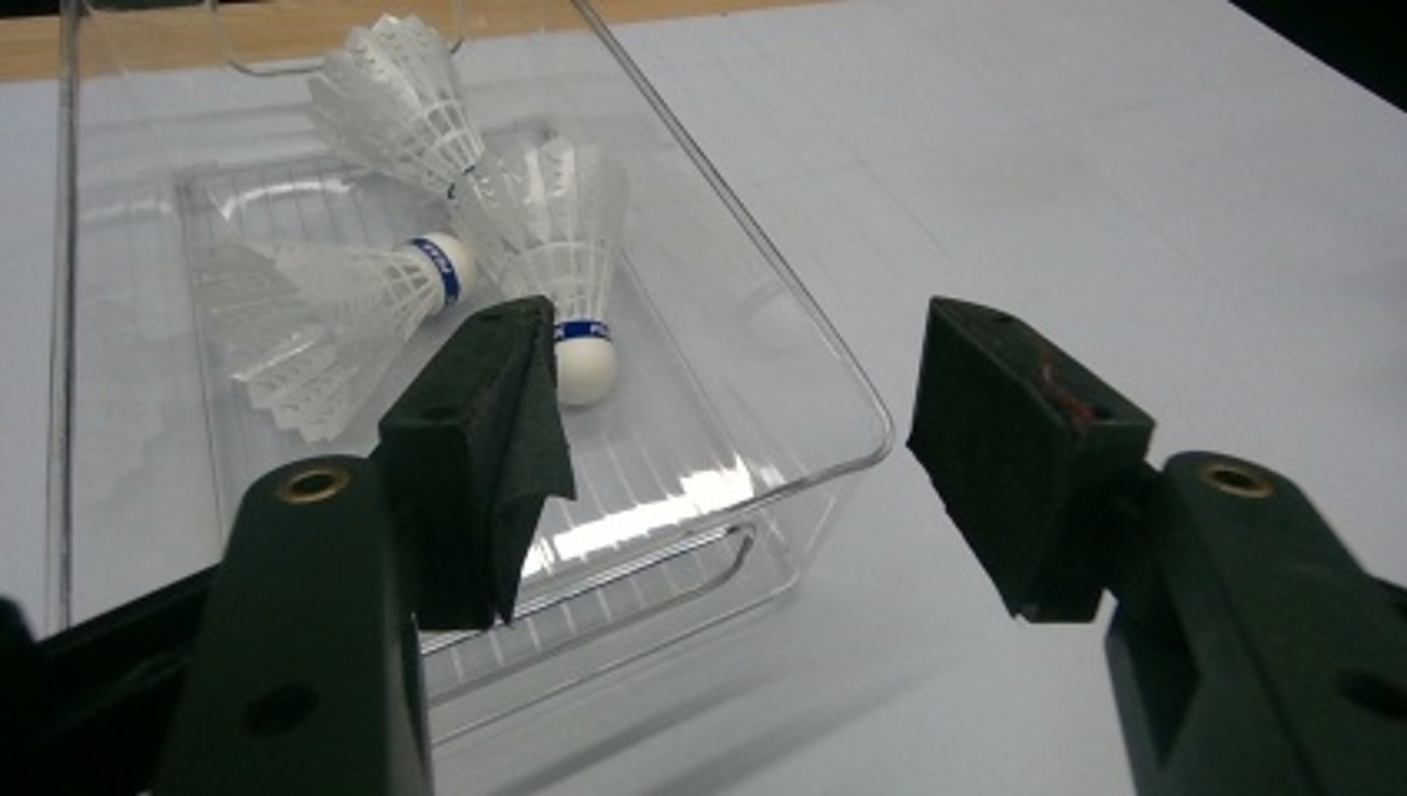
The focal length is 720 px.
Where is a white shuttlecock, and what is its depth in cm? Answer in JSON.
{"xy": [313, 306], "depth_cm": 18.7}
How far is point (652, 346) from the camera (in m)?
0.266
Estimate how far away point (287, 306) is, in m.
0.192
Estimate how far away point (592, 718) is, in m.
0.186
